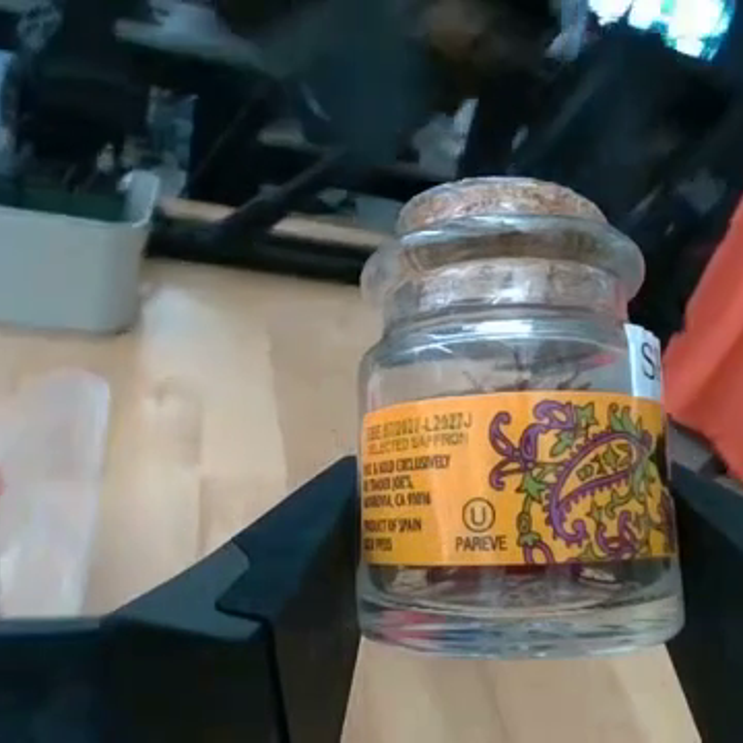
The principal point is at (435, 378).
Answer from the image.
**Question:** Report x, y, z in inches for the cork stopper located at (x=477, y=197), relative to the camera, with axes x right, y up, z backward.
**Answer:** [0.2, 1.0, -3.6]

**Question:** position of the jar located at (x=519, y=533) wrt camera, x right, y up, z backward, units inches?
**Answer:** [0.4, -0.7, -3.0]

